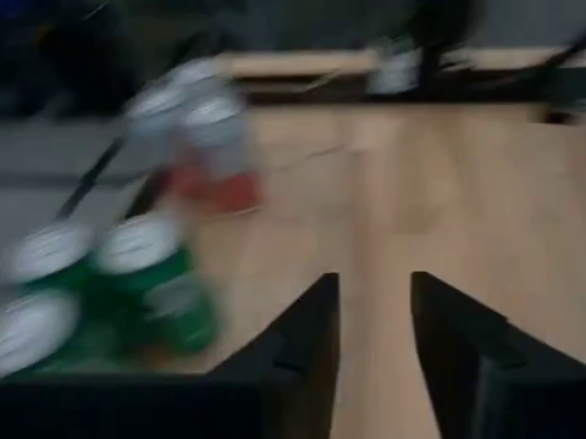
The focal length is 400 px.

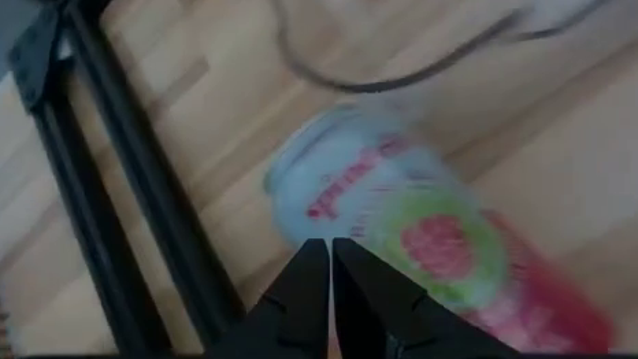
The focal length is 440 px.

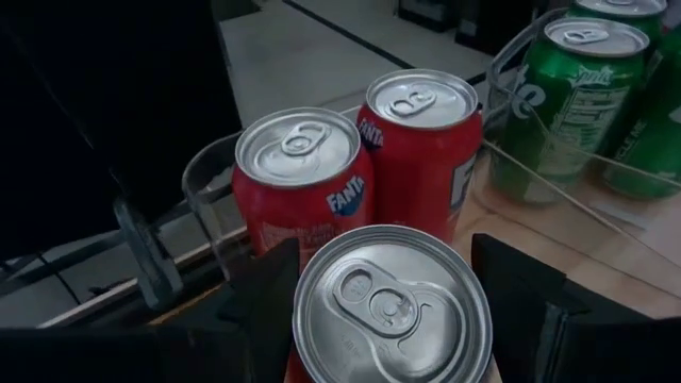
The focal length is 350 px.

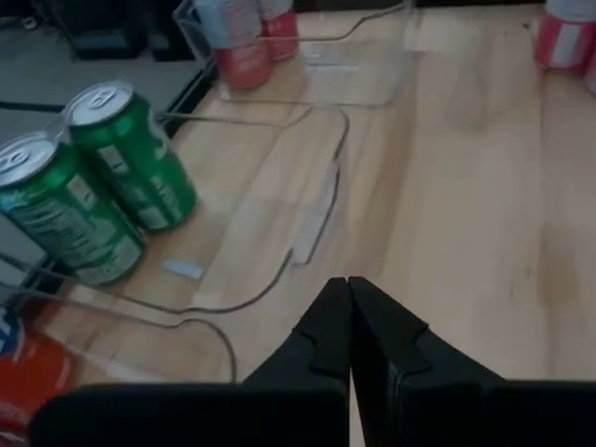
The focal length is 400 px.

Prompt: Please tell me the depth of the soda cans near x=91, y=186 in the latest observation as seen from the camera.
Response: Somewhere near 0.290 m.

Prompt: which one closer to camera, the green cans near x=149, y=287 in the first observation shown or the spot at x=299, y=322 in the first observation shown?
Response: The spot at x=299, y=322 in the first observation shown is nearer.

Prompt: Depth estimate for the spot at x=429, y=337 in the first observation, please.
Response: Looks like 0.084 m.

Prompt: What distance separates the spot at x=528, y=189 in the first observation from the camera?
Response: Depth: 0.440 m.

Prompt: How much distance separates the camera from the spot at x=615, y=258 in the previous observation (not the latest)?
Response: I'd estimate 0.242 m.

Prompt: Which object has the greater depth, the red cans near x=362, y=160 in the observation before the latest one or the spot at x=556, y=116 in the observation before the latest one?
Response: The spot at x=556, y=116 in the observation before the latest one.

